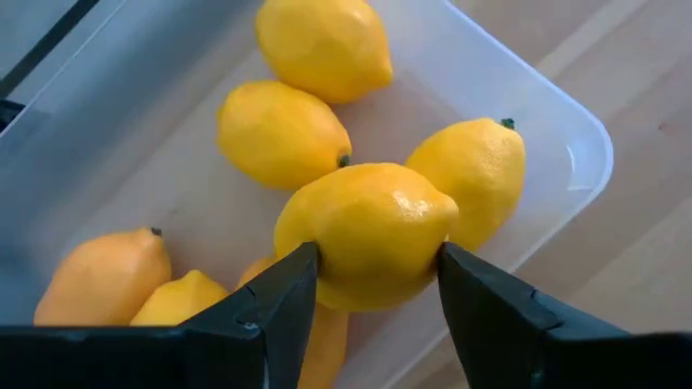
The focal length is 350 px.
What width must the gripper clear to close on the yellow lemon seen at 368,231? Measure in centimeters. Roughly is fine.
5
